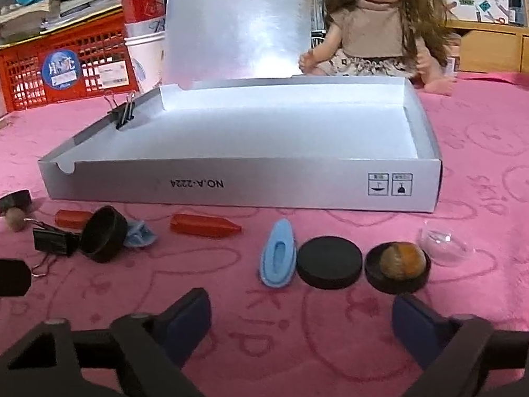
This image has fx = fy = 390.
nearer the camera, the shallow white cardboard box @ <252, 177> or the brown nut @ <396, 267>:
the brown nut
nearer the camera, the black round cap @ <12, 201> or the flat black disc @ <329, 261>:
the flat black disc
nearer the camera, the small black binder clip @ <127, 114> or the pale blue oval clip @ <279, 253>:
the pale blue oval clip
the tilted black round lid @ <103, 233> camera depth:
21.1 cm
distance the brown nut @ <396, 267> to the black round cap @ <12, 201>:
28.3 cm
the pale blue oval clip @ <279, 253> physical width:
1.7 cm
